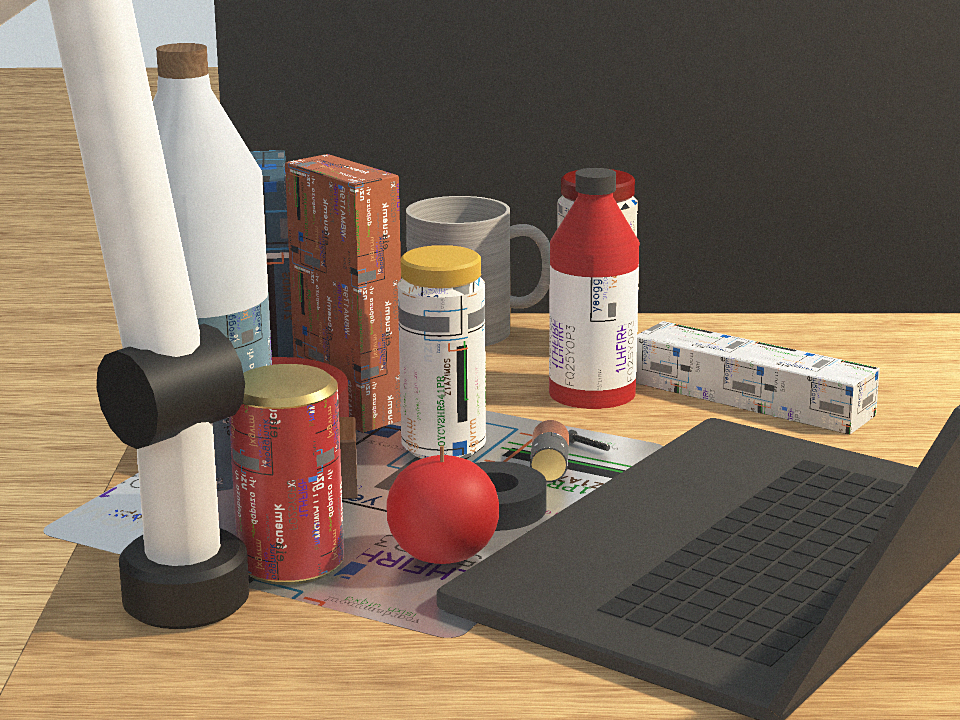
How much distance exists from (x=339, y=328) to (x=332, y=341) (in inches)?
0.62

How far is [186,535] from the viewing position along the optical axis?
1035 mm

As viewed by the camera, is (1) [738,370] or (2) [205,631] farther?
(1) [738,370]

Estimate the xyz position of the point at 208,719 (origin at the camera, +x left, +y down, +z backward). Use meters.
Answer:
(0.144, 0.190, -0.951)

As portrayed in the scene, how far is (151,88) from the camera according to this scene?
17.964ft

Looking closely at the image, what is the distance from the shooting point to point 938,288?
1.826 meters

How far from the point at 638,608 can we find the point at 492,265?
0.494 m

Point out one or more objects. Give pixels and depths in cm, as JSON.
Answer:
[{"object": "bottle", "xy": [593, 299], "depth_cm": 132.9}]

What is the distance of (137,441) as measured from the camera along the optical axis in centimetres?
100.8

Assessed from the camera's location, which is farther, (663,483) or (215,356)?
(663,483)

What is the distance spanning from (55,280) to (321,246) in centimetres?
249.6

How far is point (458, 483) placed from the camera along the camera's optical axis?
108.9 centimetres

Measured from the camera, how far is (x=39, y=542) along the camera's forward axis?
253.9 cm

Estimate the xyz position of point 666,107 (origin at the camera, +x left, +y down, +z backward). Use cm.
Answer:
(-18.3, -24.8, -176.6)

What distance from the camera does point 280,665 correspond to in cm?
100.3

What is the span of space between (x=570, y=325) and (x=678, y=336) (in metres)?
0.102

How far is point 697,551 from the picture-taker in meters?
1.103

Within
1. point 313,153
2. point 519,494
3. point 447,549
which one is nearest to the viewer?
point 447,549
